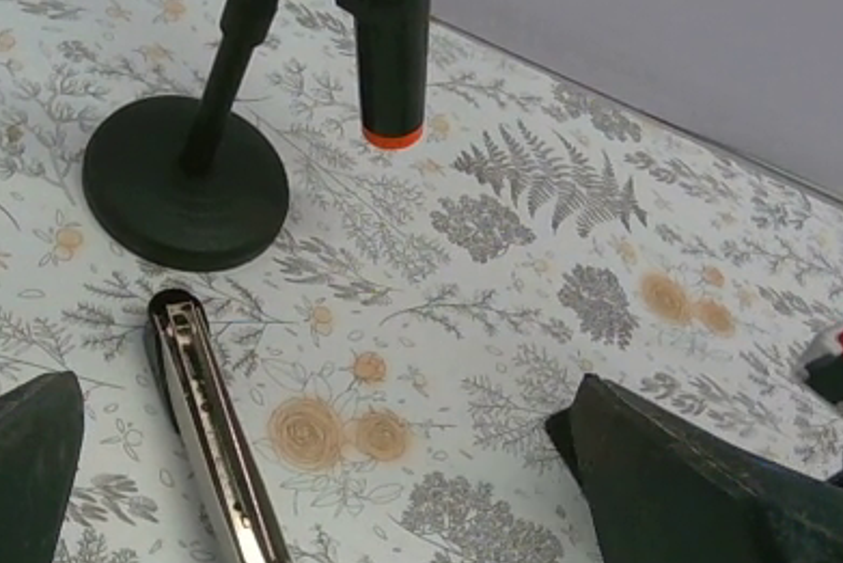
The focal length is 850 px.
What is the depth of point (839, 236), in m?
0.688
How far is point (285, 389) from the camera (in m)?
0.431
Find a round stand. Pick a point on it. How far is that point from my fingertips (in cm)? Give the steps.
Where the fingertips would meet: pixel (328, 399), depth ≈ 14.9 cm
Round stand: pixel (212, 223), depth ≈ 45.2 cm
Forward = object depth − fingertip depth = 45.2 − 14.9 = 30.3 cm
Right of the fingertips ≈ -6.5 cm
Down from the fingertips ≈ -5.7 cm
Distance = √(forward² + right² + down²) = √(30.3² + (-6.5)² + (-5.7)²) = 31.5 cm
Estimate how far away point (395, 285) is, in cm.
49.4
